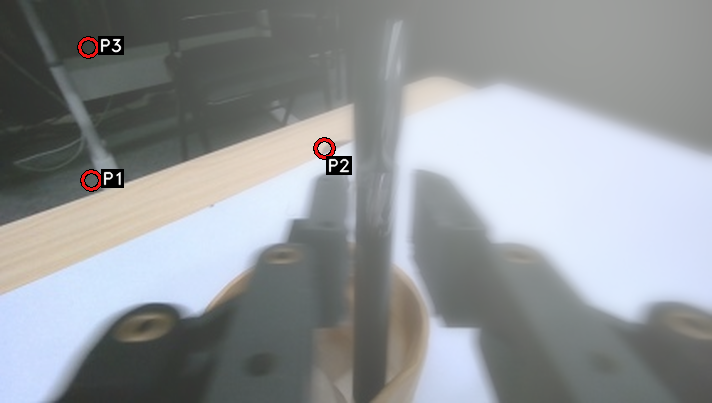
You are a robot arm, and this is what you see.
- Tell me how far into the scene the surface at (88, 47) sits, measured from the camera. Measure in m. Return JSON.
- {"estimate_m": 1.422}
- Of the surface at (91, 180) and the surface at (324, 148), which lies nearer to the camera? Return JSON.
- {"estimate": "surface at (324, 148)"}
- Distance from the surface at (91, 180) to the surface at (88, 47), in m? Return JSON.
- {"estimate_m": 0.542}
